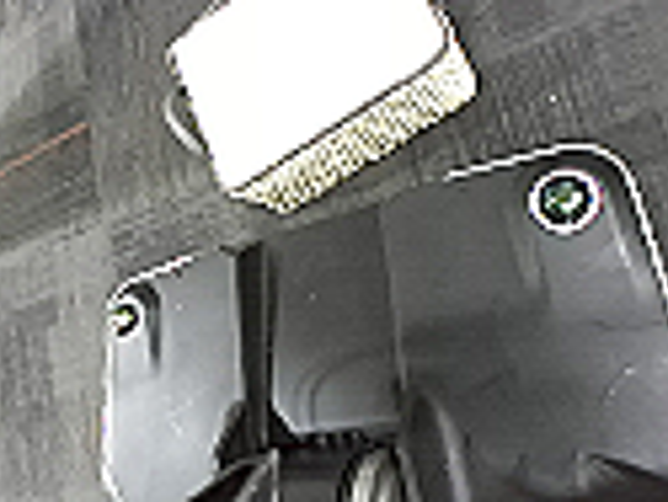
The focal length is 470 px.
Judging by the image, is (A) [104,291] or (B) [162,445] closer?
(B) [162,445]

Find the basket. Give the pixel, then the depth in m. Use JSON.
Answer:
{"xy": [323, 93], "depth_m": 0.634}

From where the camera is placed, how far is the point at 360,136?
2.238ft

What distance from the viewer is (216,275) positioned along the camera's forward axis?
574 mm

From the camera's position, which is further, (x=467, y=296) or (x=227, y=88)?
(x=227, y=88)

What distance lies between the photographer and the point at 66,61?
3.862ft

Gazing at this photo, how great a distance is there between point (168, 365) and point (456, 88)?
0.539 m

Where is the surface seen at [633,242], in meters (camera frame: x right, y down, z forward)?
(0.238, -0.006, 0.359)

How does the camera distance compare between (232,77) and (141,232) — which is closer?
(232,77)

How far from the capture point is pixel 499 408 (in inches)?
15.46

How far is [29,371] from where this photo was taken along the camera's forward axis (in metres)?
1.158

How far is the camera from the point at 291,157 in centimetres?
66.2

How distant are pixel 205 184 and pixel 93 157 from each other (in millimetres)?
352

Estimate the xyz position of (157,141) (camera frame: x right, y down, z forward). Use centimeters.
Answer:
(-37.5, -23.4, 101.6)

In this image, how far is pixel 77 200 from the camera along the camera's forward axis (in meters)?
1.122

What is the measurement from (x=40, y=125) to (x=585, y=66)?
123.0cm

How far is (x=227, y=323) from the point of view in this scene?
0.553 metres

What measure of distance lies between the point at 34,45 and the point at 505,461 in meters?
1.443
